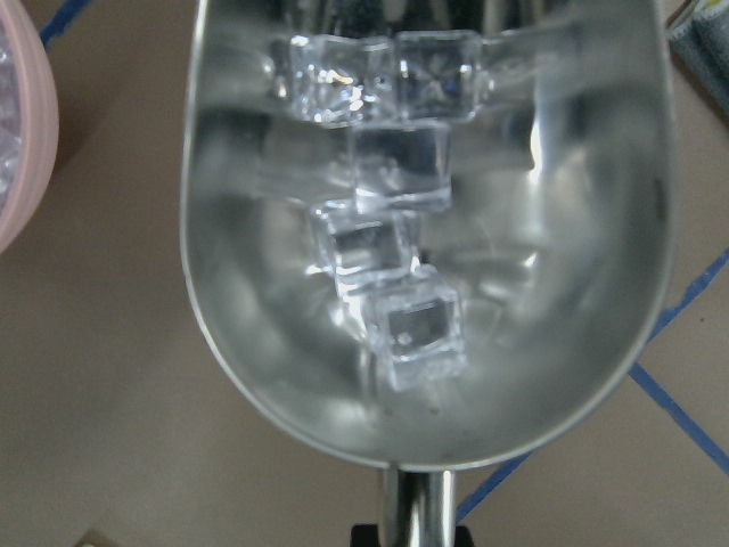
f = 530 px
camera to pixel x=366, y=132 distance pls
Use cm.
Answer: About 12.9 cm
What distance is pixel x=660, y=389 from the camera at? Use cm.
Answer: About 37.0 cm
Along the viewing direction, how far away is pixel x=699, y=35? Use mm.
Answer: About 311 mm
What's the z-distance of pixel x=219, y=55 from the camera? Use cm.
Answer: About 11.8 cm
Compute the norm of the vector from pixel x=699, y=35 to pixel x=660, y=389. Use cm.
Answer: About 23.1 cm
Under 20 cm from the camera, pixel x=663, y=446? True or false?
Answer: False
